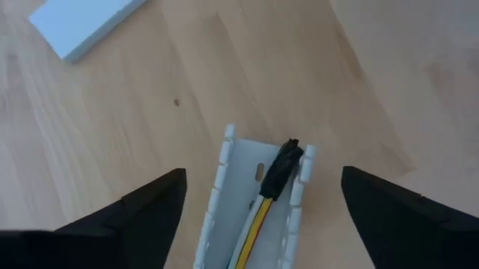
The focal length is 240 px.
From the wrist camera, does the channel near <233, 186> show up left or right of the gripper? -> The channel near <233, 186>? left.
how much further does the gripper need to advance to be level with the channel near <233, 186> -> 0.056 m.
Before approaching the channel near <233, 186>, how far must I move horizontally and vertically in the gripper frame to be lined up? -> Go 0.016 m to the left and 0.038 m down.
